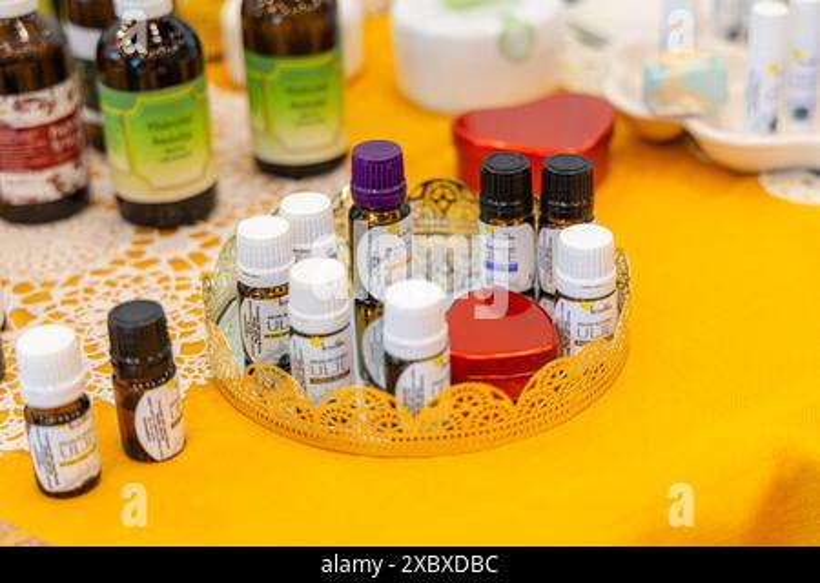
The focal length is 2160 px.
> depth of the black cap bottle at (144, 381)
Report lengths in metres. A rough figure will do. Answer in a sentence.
The z-distance from the camera to the black cap bottle at (144, 381) is 0.80 m.
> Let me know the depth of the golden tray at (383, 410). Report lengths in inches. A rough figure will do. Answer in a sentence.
The camera sees the golden tray at (383, 410) at a depth of 32 in.
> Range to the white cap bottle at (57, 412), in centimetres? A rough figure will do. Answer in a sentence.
The camera sees the white cap bottle at (57, 412) at a depth of 79 cm.
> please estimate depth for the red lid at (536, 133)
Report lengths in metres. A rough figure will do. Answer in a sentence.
The z-distance from the camera to the red lid at (536, 133) is 1.02 m.
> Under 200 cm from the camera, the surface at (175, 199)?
yes
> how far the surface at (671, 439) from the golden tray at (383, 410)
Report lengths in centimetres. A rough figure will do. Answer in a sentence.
The actual distance between the surface at (671, 439) and the golden tray at (383, 410) is close to 11 cm.
